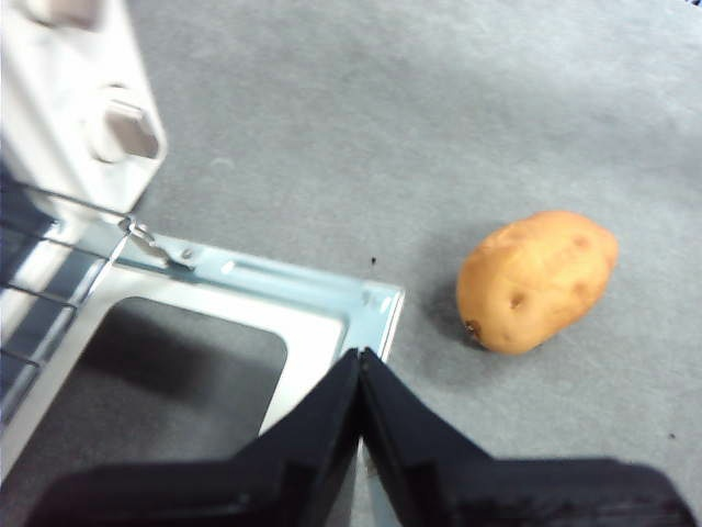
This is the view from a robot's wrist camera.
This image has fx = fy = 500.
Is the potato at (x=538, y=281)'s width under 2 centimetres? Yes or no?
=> No.
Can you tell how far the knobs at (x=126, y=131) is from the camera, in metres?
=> 0.24
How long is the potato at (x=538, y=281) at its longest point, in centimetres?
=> 9
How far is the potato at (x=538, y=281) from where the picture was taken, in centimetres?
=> 24
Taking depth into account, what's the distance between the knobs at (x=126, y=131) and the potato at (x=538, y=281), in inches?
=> 8
